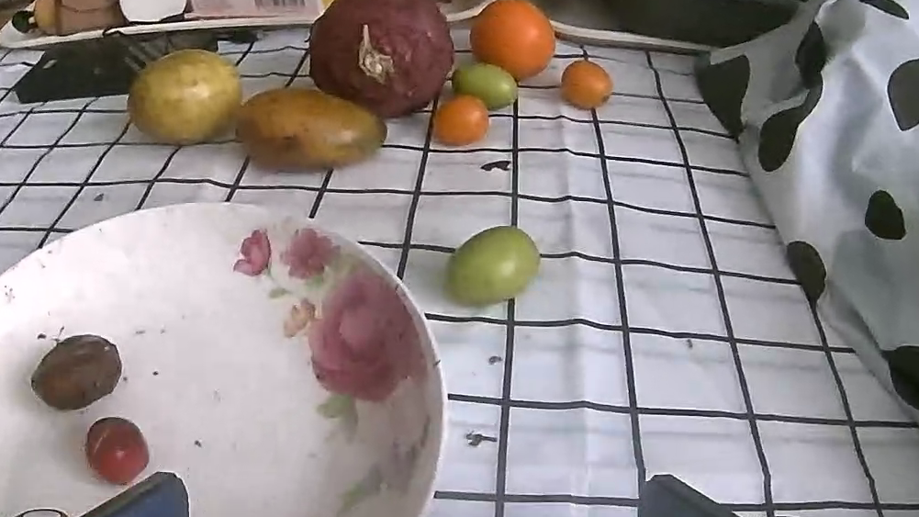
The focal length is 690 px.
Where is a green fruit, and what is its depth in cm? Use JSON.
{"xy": [493, 264], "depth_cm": 26.4}
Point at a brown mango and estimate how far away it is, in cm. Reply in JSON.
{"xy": [309, 127], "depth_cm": 32.1}
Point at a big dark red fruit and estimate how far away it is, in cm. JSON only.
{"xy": [380, 49], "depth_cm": 33.1}
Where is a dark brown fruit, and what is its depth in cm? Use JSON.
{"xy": [75, 373], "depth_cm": 22.3}
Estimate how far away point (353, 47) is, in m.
0.33
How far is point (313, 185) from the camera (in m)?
0.34
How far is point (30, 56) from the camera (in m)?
0.47
